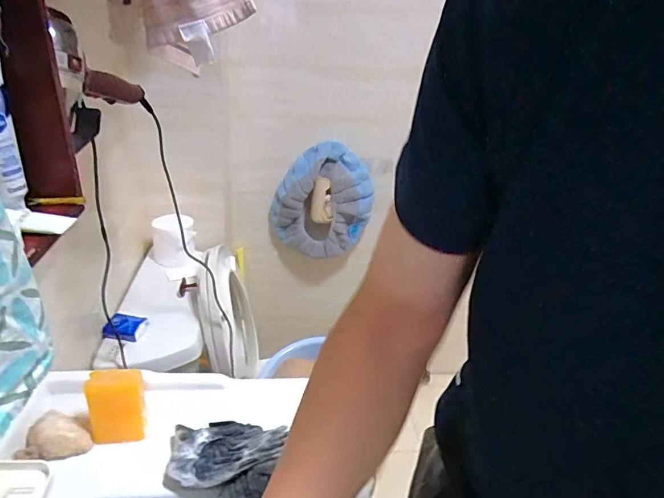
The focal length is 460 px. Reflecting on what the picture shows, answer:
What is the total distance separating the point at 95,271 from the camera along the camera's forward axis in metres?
0.982

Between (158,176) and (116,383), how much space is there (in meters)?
0.720

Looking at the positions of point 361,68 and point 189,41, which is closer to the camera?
point 189,41

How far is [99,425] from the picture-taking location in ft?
1.927

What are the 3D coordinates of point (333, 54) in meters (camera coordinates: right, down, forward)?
(0.003, -0.617, 1.452)

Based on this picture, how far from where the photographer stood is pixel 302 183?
1.418m

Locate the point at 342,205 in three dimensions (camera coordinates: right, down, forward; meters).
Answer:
(0.034, -0.137, 1.458)

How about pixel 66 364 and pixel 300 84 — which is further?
pixel 300 84

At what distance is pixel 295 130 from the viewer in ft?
4.940

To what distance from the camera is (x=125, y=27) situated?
2.034 ft

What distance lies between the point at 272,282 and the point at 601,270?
4.237 feet

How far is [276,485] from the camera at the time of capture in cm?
35.8

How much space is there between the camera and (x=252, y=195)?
1456mm

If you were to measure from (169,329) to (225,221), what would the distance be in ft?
1.631

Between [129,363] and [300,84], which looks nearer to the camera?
[129,363]

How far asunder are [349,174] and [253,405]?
0.882m

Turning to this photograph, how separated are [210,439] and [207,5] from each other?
20.83 inches

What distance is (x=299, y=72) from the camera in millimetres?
1425

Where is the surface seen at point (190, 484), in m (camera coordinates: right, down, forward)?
(-0.175, 0.291, 0.564)

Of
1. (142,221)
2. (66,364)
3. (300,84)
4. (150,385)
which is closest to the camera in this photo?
(150,385)

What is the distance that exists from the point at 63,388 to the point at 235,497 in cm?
30.0

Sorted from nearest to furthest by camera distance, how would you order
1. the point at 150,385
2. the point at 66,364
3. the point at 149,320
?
the point at 150,385
the point at 66,364
the point at 149,320

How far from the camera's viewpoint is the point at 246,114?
4.517 ft
